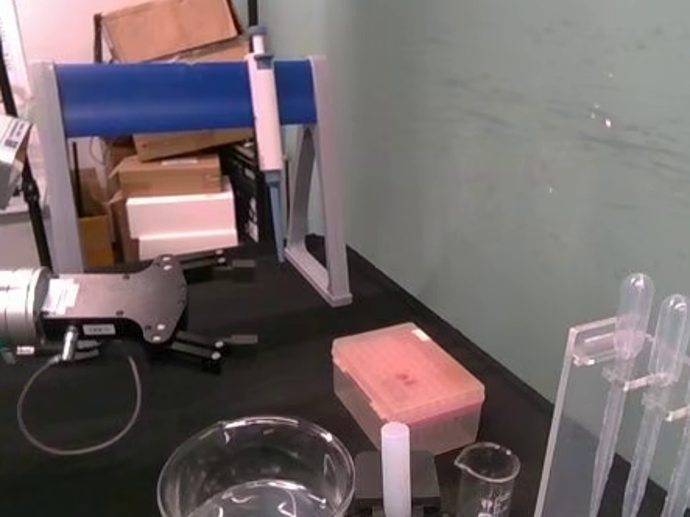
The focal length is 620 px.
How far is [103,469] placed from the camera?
47.2 cm

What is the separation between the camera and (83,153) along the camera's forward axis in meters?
2.490

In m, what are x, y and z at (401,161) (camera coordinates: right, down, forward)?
(0.117, -0.203, 1.276)

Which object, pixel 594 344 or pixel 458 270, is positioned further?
pixel 458 270

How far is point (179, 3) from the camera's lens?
1.757 metres

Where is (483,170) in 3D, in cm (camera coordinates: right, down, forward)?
(23.3, -14.8, 102.7)

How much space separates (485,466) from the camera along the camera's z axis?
0.430 m

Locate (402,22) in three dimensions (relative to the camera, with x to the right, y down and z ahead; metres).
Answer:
(0.112, -0.459, 1.183)

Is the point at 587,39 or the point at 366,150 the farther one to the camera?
the point at 366,150

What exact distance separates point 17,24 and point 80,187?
26.54 inches

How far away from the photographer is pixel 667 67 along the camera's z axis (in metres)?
0.683

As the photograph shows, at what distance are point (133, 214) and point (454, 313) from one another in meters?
1.069

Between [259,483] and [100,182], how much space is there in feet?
7.592

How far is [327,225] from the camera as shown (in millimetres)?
703

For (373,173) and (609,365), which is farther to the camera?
(373,173)

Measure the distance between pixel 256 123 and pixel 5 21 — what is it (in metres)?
2.217

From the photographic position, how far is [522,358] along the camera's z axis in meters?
1.015

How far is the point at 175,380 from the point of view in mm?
582

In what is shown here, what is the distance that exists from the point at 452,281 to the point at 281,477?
2.826 feet

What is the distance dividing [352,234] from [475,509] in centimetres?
117.7

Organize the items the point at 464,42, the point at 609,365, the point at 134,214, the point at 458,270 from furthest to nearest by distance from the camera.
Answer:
the point at 134,214 → the point at 458,270 → the point at 464,42 → the point at 609,365

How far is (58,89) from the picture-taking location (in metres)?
0.574

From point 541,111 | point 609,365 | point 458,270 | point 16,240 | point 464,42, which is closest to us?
point 609,365
